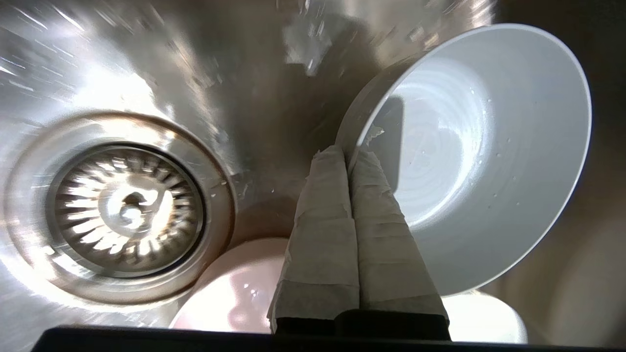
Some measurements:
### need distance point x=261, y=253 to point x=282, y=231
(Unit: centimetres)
3.5 centimetres

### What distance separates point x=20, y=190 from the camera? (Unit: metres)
Maybe 0.156 metres.

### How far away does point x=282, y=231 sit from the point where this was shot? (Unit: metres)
Close to 0.206 metres.

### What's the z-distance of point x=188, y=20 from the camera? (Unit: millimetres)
Close to 151 millimetres.

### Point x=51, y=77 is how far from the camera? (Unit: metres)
It's about 0.144 metres away.

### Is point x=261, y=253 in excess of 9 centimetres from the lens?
Yep

